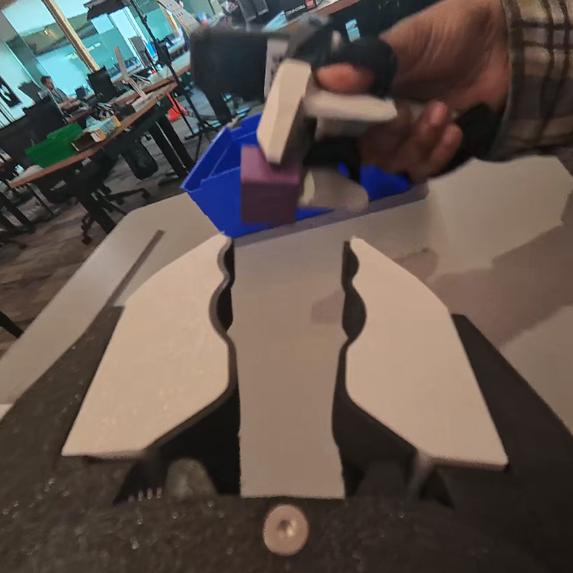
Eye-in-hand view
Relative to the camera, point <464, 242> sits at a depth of 357 mm.
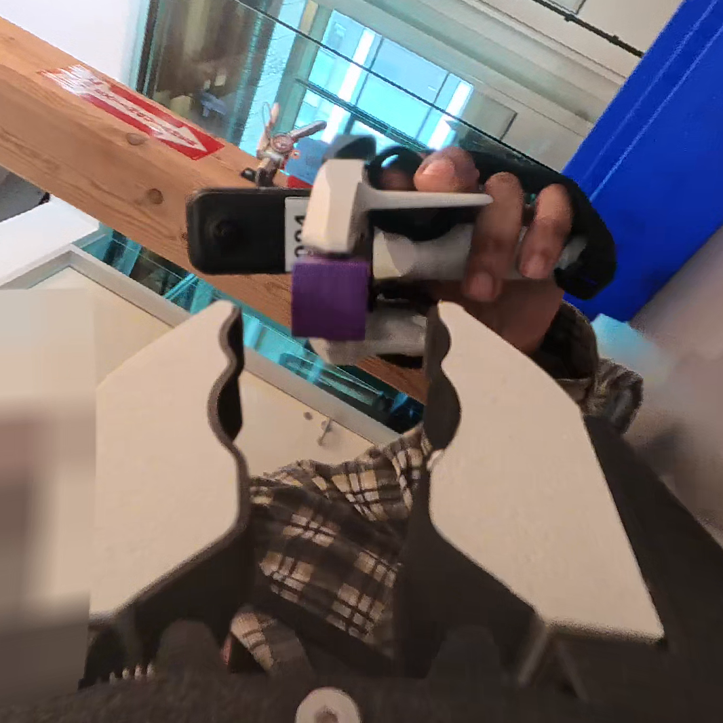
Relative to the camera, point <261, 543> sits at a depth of 461 mm.
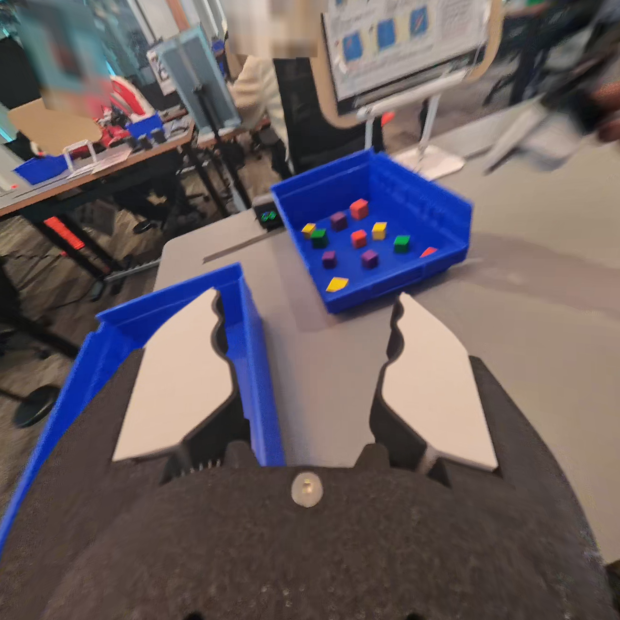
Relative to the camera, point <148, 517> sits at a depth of 45 mm.
